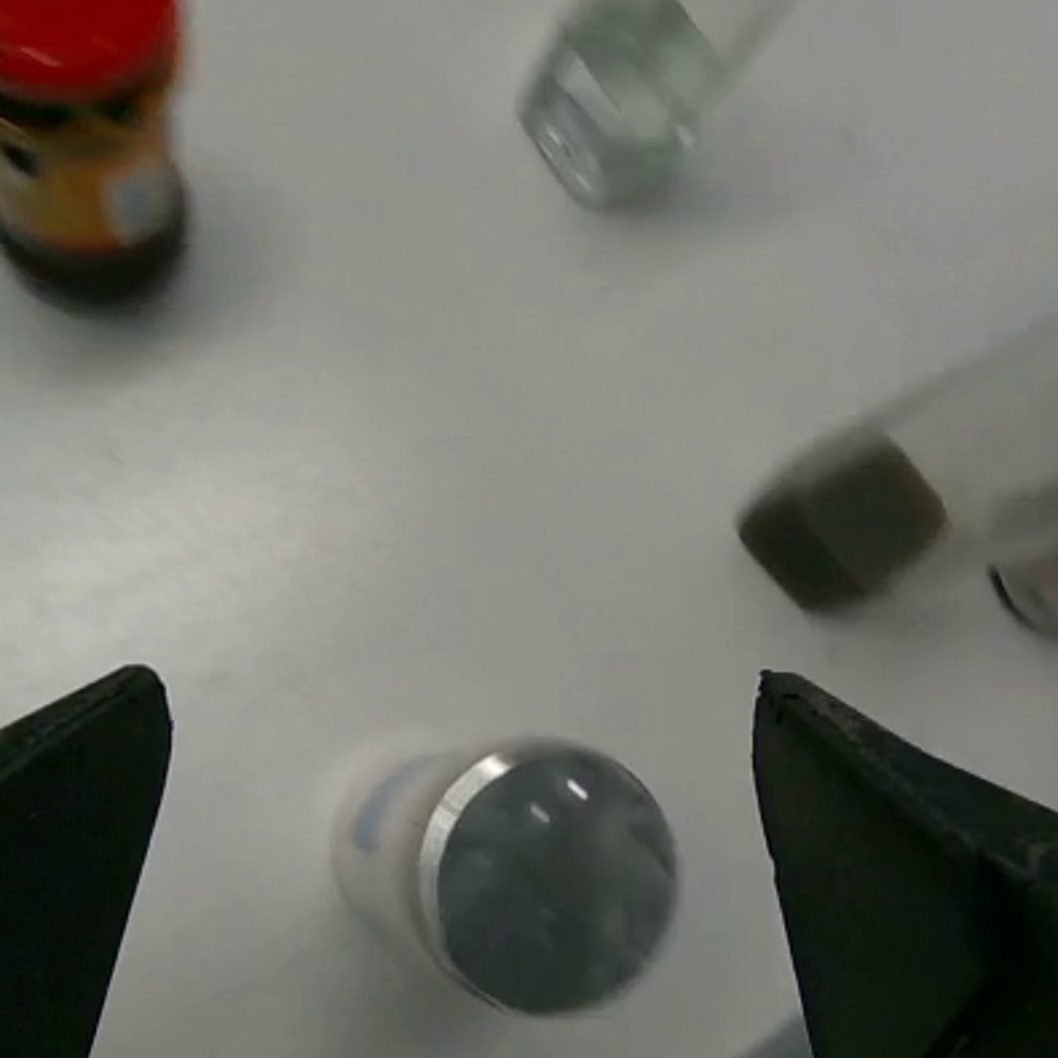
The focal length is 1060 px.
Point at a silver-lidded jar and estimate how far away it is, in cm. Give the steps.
Position in the image: (518, 866)
Opposite edges: (444, 970), (580, 749)
Size in pixels = sqrt((580 - 444)^2 + (970 - 749)^2) = 259 px
Physical size ≈ 5.3 cm
Distance from the camera = focal length * physical size / size in pixels = 1060 * 5.3 / 259 = 21.7 cm
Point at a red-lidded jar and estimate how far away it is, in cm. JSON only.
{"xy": [46, 22], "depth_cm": 23.9}
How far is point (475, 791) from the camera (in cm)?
21.8
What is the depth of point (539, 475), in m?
0.399
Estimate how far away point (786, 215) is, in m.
0.451
